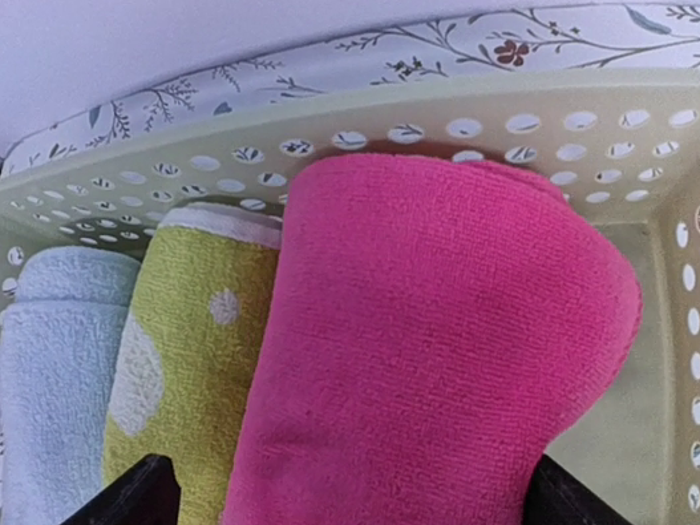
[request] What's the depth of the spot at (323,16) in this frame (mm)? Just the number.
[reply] 202
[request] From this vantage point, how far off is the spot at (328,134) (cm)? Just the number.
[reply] 11.3
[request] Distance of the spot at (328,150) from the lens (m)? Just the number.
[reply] 0.120
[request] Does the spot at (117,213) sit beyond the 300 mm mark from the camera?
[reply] no
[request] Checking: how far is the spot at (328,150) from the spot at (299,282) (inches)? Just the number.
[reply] 1.5
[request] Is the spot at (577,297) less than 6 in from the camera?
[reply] yes
